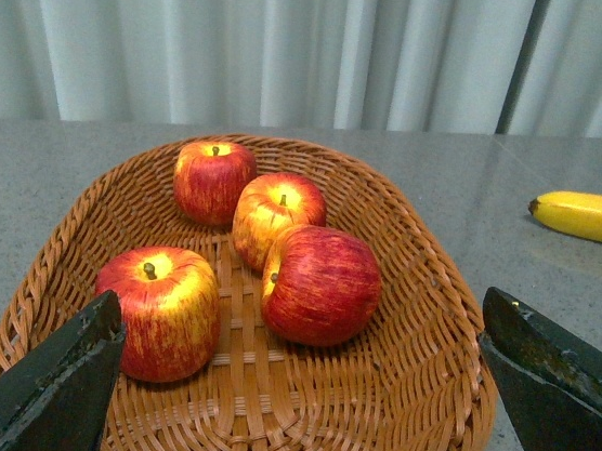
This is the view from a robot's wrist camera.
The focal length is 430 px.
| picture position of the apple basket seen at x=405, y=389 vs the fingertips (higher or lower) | lower |
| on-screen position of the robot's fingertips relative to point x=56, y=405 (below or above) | above |
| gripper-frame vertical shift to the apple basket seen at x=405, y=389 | down by 12.5 cm |
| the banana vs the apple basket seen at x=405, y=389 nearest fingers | the apple basket |
